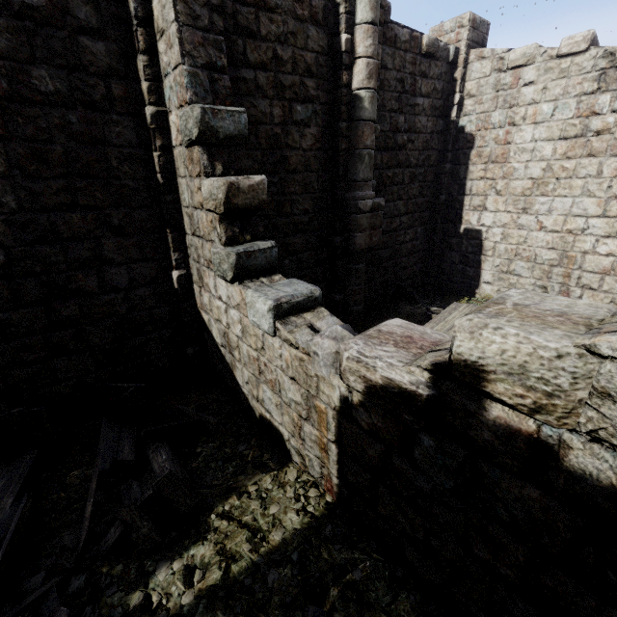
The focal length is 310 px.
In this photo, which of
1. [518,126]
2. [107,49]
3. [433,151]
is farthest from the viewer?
[433,151]

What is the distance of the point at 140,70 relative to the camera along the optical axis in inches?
187

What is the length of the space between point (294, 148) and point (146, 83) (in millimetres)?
3145

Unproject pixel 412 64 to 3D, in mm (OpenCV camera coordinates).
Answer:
(2866, -6758, 8531)

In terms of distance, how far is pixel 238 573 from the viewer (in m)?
3.12

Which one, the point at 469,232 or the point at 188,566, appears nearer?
the point at 188,566

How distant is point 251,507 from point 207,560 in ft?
2.25

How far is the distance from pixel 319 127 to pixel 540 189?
21.7 ft

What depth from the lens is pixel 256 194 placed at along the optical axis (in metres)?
4.53

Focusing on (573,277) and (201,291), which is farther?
(573,277)

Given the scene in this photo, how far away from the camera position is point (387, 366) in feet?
8.17

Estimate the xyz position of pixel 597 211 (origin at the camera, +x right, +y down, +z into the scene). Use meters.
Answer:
(7.49, -2.51, 8.01)

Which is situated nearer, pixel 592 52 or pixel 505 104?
pixel 592 52

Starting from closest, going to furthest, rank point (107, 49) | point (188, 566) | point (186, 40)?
point (188, 566)
point (186, 40)
point (107, 49)

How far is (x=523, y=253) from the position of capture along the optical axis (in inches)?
376

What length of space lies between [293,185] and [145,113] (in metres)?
3.26

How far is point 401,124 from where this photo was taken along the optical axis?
895 centimetres

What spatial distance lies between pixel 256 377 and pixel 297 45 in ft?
22.2

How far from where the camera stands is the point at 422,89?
9055 millimetres

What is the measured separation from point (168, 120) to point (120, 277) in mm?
2792

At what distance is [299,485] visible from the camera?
13.1 ft

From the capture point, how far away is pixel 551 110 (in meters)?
8.24

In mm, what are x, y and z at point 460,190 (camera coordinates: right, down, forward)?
(5187, -4034, 10539)
